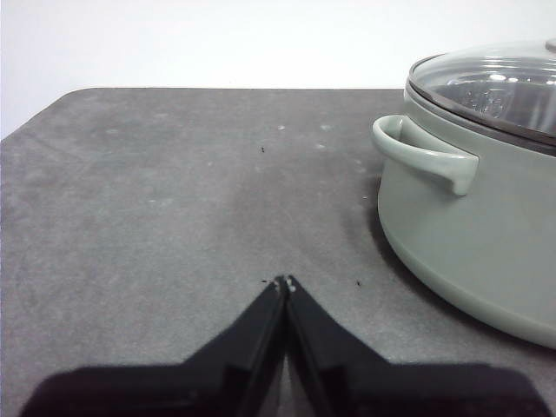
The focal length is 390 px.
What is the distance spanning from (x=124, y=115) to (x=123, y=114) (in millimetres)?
11

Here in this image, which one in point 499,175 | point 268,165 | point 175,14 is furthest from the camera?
point 175,14

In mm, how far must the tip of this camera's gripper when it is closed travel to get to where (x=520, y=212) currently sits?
147

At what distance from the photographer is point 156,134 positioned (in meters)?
0.556

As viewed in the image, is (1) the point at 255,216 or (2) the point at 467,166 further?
(1) the point at 255,216

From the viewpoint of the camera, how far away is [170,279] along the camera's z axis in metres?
0.306

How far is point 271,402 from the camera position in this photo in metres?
0.102

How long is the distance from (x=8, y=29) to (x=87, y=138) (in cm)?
32.9

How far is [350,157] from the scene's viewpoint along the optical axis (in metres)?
0.497

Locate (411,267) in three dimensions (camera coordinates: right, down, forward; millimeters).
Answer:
(92, 42, 288)

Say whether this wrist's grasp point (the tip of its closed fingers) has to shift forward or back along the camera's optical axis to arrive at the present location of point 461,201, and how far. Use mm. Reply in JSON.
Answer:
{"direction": "forward", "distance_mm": 97}

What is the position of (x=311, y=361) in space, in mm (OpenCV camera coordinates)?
(5, 31, 80)

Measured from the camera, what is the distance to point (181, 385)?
0.054m

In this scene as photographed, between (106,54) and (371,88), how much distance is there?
0.497 metres

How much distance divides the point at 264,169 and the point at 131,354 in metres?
0.267

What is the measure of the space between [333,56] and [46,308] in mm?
637

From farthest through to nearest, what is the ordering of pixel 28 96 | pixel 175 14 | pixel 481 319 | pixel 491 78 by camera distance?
pixel 28 96, pixel 175 14, pixel 491 78, pixel 481 319

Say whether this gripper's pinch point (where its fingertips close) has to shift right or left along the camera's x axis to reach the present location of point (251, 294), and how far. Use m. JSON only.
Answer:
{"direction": "left", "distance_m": 0.024}

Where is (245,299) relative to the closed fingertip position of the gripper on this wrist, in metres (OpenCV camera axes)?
(-0.029, 0.040, 0.157)

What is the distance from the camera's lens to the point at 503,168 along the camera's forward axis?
0.679 feet

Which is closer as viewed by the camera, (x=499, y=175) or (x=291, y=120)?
(x=499, y=175)

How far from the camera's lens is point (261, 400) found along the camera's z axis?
87 millimetres

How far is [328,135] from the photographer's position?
1.843 ft

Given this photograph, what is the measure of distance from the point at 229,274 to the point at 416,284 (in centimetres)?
14.5

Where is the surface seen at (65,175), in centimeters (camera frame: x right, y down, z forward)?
(-24.7, -3.8, 44.8)

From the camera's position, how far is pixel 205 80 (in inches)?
29.64

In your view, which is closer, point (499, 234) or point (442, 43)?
point (499, 234)
